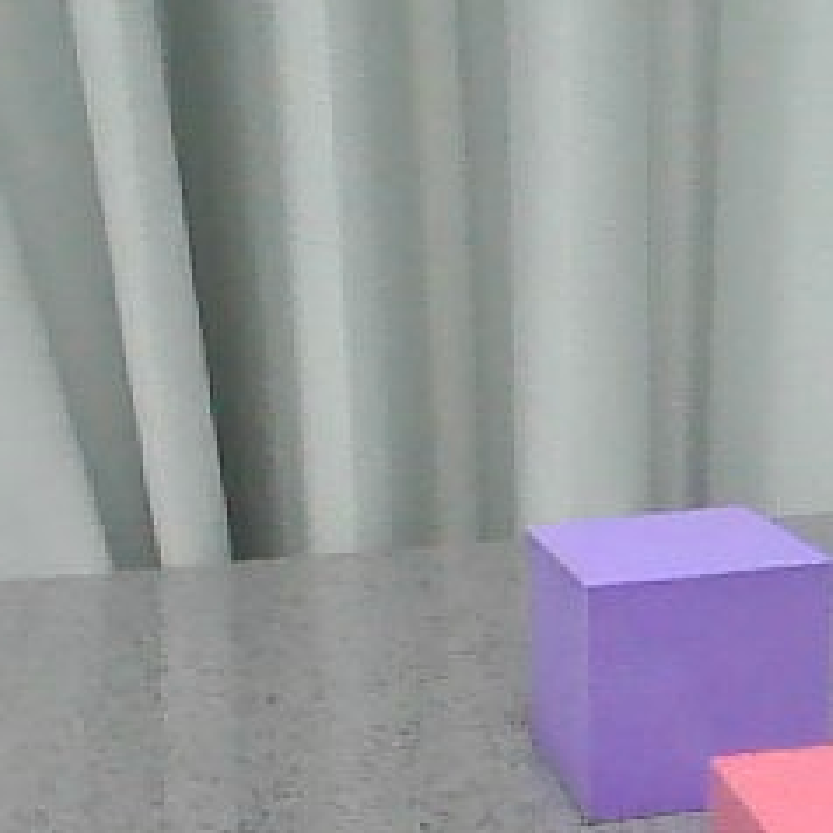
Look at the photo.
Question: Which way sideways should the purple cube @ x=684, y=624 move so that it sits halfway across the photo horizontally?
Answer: left

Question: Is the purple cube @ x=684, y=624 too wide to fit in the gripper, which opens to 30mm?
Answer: Yep

